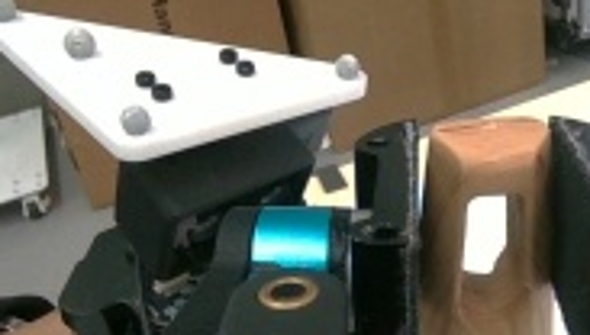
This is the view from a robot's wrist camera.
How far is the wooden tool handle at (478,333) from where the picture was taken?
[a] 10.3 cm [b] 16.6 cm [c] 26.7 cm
[a]
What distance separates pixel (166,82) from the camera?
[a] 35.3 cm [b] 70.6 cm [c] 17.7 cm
[c]
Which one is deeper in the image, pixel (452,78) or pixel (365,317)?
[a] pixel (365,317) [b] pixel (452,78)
[b]
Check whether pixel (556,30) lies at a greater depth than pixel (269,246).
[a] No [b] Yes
[b]
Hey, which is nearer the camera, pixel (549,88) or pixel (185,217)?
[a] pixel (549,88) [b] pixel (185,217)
[b]
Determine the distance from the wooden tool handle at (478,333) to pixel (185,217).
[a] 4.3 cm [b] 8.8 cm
[b]
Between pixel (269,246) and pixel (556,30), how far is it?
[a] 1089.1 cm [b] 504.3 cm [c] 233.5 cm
[c]
